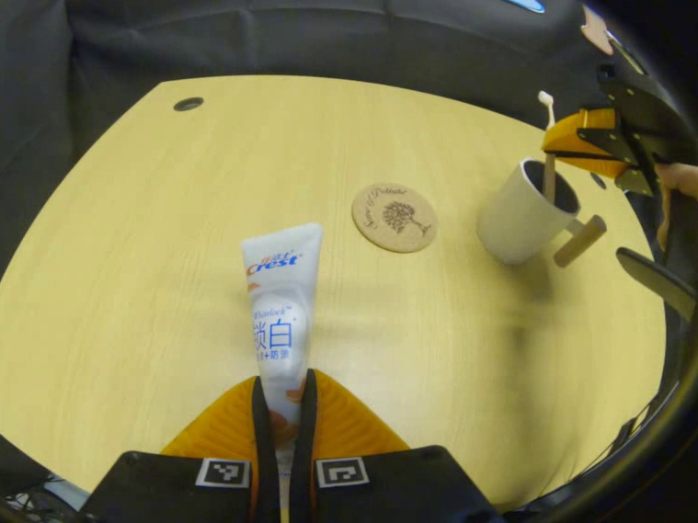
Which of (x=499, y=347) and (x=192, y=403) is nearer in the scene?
(x=192, y=403)

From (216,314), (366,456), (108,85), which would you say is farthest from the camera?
(108,85)

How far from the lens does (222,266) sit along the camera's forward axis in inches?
10.94

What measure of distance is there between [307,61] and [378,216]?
57.1cm

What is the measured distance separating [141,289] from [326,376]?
0.750 ft

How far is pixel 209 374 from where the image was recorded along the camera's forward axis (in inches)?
8.65

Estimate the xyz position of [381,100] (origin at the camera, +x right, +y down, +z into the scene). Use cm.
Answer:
(8.5, -37.0, 51.6)

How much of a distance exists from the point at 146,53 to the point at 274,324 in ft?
3.051

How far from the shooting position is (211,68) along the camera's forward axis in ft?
1.825

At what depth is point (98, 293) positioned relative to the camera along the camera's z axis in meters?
0.228

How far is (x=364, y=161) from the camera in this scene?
1.293 ft

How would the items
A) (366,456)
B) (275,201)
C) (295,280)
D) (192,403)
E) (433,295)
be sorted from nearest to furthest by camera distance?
(366,456) < (295,280) < (192,403) < (433,295) < (275,201)

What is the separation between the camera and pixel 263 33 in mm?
490

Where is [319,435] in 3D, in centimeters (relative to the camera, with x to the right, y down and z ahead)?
(-0.7, 7.5, 9.2)

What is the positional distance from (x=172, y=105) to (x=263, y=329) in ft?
1.960

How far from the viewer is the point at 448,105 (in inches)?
21.98

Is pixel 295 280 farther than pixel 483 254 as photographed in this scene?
No

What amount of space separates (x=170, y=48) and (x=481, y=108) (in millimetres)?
843

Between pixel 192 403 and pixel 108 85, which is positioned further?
pixel 108 85

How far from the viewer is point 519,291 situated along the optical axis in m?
0.316

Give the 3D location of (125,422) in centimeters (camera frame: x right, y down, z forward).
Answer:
(-19.2, 17.7, 17.0)

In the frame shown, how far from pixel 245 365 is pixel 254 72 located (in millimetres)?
769

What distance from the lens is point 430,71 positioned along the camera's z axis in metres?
0.577
